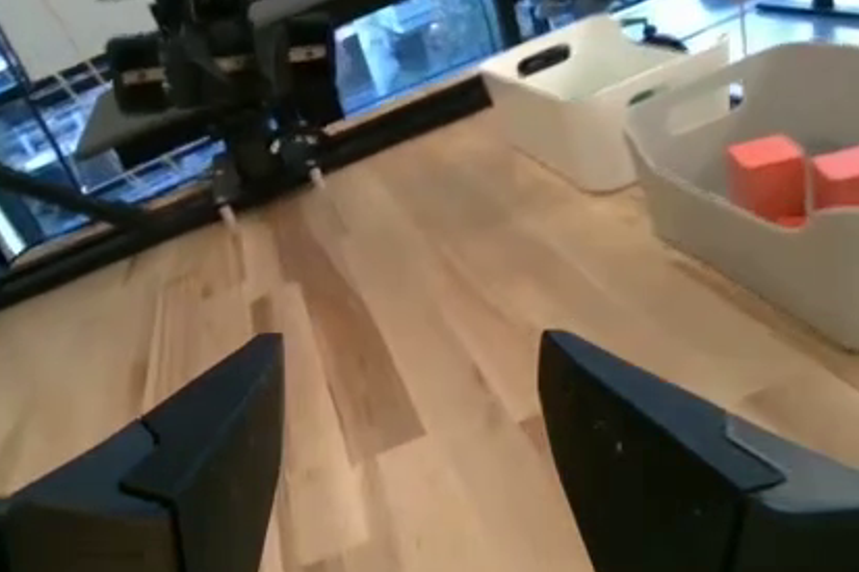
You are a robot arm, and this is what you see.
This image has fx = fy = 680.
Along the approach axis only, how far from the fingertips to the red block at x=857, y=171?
~21.4 cm
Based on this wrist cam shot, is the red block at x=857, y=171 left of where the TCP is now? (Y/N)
N
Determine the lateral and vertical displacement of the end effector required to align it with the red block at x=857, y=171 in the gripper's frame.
22.8 cm right; 2.3 cm down
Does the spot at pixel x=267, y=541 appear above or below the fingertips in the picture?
below
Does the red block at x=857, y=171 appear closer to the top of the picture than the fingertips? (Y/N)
Y
